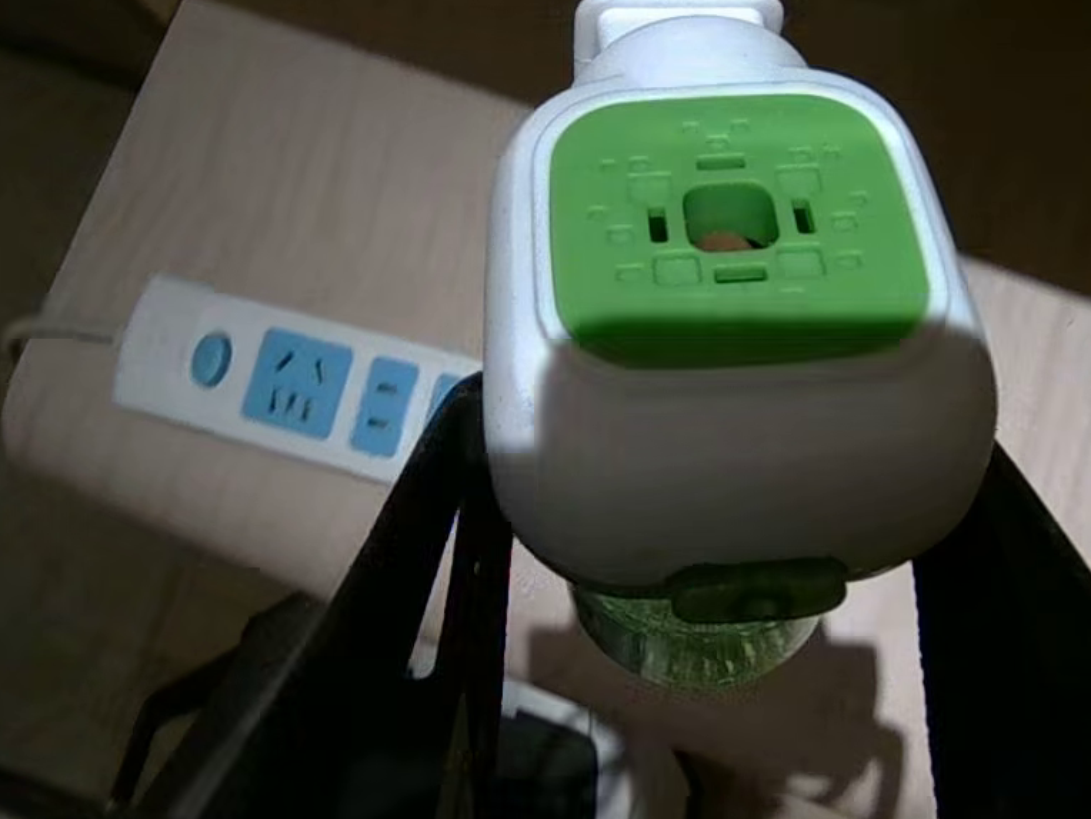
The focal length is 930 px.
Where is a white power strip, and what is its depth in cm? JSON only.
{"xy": [304, 386], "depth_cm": 35.2}
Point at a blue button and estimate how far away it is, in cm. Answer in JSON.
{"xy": [209, 365], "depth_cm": 35.9}
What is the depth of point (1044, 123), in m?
0.354
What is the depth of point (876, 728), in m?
0.314
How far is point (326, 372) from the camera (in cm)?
35.2
